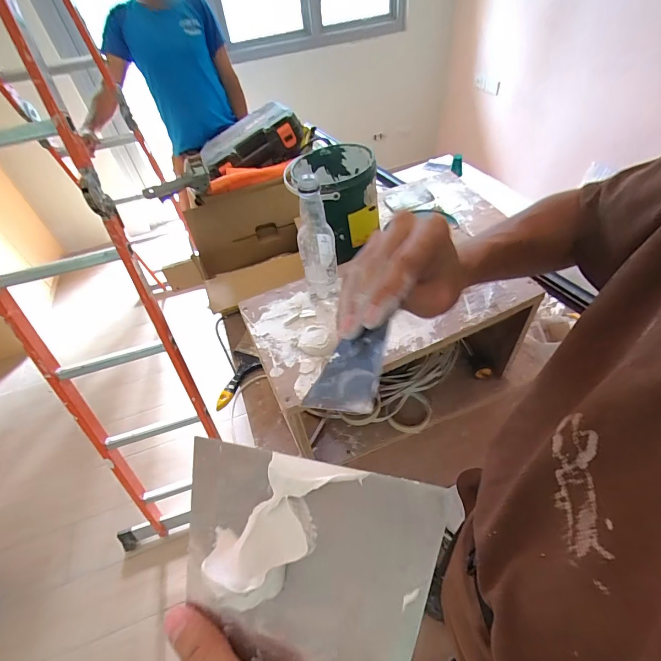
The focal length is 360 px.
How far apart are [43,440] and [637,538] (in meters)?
1.840

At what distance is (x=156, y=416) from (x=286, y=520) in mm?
1700

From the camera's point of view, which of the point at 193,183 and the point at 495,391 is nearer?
the point at 495,391

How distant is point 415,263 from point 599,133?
1930 millimetres

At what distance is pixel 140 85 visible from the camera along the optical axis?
5.704ft

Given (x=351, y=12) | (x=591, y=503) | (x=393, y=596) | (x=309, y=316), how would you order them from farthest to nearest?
(x=351, y=12), (x=309, y=316), (x=591, y=503), (x=393, y=596)

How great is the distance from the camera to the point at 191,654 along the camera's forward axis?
17.3cm

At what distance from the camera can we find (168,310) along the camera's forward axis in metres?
2.121

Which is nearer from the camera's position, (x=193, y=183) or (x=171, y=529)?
(x=193, y=183)

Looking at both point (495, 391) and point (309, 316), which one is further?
point (495, 391)

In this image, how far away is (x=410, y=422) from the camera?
685mm

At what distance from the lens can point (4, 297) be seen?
0.828m

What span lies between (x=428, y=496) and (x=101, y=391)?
73.38 inches

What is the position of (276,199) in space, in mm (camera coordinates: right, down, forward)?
(-142, -348, 959)

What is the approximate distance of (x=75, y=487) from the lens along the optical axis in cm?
141.9

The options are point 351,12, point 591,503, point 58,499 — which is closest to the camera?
point 591,503

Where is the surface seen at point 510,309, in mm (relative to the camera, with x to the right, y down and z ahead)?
(276, -32, 553)

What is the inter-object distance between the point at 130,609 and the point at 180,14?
229.5 centimetres

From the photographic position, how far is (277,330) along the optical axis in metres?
0.565

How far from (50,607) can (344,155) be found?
5.436 ft

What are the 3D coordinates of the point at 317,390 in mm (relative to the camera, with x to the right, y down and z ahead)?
(-8, 35, 214)

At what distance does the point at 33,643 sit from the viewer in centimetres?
113.3

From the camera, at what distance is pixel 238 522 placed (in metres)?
0.194
